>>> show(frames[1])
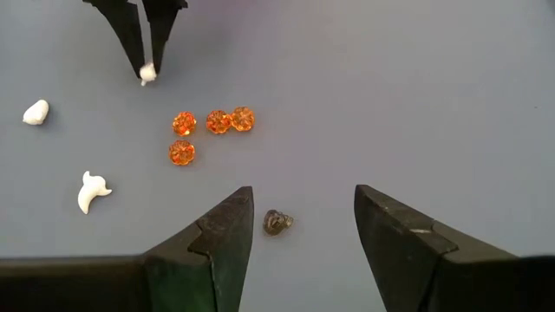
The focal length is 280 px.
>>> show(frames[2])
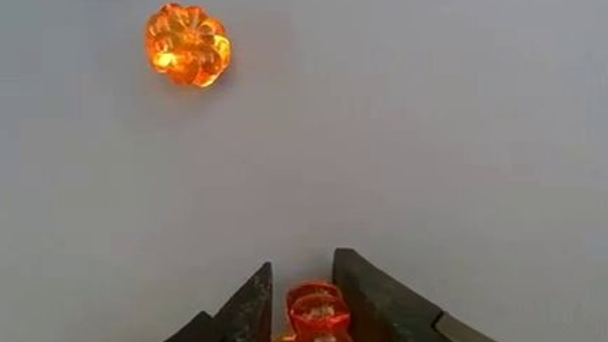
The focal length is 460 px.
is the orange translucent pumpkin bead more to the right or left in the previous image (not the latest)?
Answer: left
